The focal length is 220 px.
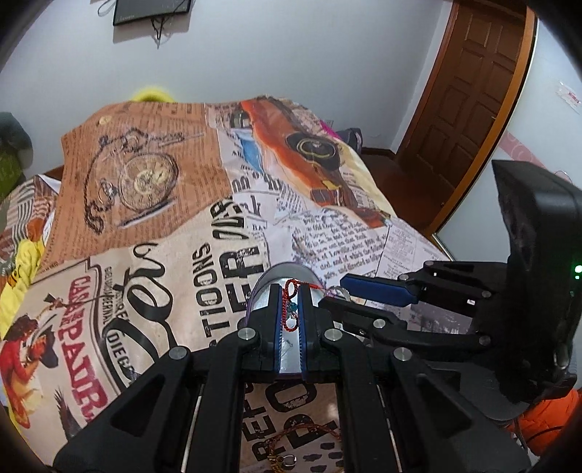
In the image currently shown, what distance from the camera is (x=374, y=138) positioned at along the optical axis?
1801 millimetres

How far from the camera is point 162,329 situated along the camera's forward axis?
16.4 centimetres

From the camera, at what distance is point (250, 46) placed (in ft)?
2.841

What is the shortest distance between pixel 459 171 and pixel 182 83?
6.458ft

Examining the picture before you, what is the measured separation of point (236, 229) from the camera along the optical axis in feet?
0.820

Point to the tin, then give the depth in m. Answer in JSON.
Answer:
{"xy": [290, 270], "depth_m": 0.191}

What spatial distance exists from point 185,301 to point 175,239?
3.70 inches

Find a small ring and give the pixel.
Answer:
(291,458)

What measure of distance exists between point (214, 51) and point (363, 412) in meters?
1.323

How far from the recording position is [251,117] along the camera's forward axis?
571 mm

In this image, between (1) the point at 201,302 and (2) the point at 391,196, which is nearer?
(1) the point at 201,302

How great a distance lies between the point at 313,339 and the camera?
0.252 ft

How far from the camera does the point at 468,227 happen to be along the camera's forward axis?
2.985ft

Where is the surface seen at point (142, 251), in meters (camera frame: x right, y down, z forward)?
(-0.219, 0.025, 0.275)

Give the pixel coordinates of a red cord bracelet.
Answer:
(290, 309)

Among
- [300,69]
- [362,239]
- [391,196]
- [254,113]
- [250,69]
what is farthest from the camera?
[391,196]

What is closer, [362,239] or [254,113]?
[362,239]

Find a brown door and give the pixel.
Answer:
(473, 91)

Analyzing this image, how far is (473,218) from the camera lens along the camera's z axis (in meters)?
0.874

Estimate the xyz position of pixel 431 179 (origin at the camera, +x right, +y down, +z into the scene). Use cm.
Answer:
(119.5, -47.0, 161.0)

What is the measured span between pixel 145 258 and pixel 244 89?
1208 mm
